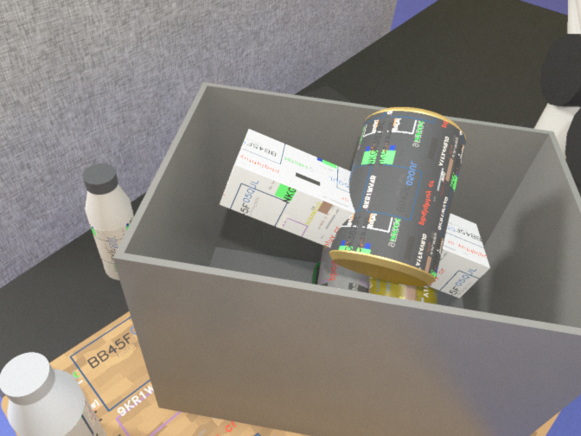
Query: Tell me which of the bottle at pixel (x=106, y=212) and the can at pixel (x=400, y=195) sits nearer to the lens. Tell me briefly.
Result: Looks like the can.
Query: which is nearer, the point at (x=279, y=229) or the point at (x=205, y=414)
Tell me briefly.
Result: The point at (x=205, y=414) sits closer.
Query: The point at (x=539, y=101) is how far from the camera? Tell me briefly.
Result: Approximately 861mm.
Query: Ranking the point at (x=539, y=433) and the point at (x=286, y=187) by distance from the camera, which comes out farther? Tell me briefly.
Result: It's the point at (x=539, y=433).
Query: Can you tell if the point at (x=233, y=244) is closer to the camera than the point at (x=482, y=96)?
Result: yes
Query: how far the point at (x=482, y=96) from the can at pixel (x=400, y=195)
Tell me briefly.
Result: ~649mm
